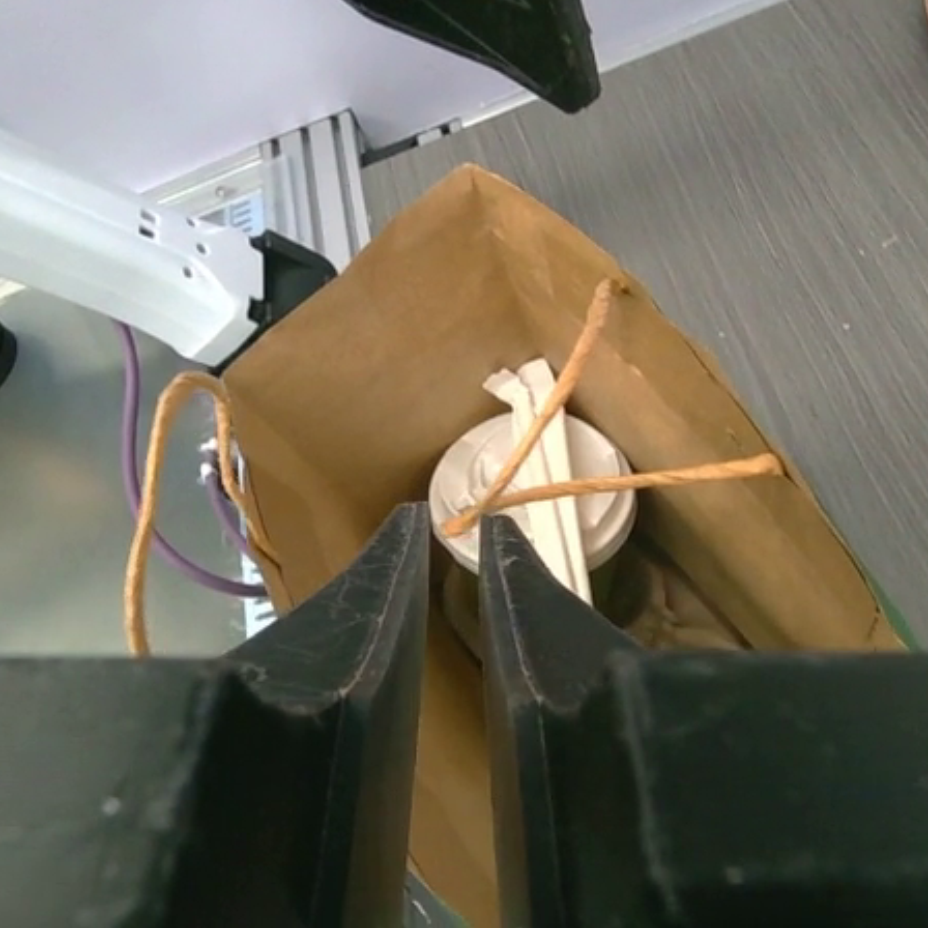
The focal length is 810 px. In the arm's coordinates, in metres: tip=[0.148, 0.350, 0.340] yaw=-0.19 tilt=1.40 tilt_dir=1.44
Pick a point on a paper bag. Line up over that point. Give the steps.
Paper bag: at (338, 353)
Where the gripper would land: (640, 762)
Gap right in the picture ≈ -0.070 m
Gap up in the picture ≈ 0.109 m
Picture right, in the arm's axes = (cos(yaw), sin(yaw)) = (cos(-0.19), sin(-0.19)) = (0.982, -0.189)
Picture up, in the arm's axes = (-sin(yaw), cos(yaw)) = (0.189, 0.982)
Move = gap right × picture right + gap up × picture up = -0.070 × (0.982, -0.189) + 0.109 × (0.189, 0.982) = (-0.048, 0.120) m
New position = tip + move = (0.148, 0.350) + (-0.048, 0.120) = (0.100, 0.470) m
Length of the move = √((-0.048)² + 0.120²) = 0.129 m
Lined up already (within 0.02 m)? 0.129 ≥ 0.02, so no
